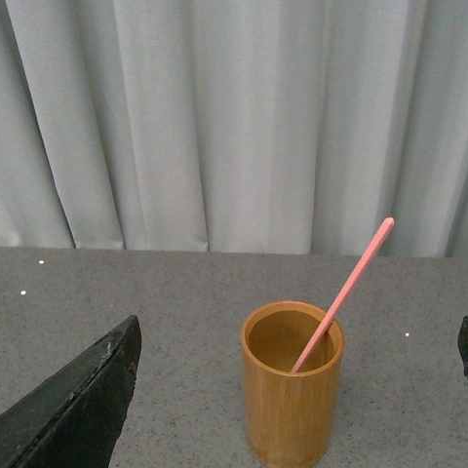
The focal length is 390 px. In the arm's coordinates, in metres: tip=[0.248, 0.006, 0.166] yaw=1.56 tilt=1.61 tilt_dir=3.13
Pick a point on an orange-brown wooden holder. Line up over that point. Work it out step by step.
Orange-brown wooden holder: at (290, 407)
Going straight down, the gripper lands: below the image
Gap right in the image: about 0.010 m
Gap up in the image: about 0.122 m
Image right, in the arm's axes = (cos(yaw), sin(yaw)) = (cos(1.56), sin(1.56)) = (0.011, 1.000)
Image up, in the arm's axes = (-sin(yaw), cos(yaw)) = (-1.000, 0.011)
Move = gap right * image right + gap up * image up = 0.010 * (0.011, 1.000) + 0.122 * (-1.000, 0.011) = (-0.122, 0.011) m
Target = tip + move = (0.248, 0.006) + (-0.122, 0.011) = (0.126, 0.017) m
Length of the move = sqrt((-0.122)^2 + 0.011^2) = 0.122 m
Lined up already (within 0.02 m)? 0.122 >= 0.02, so no
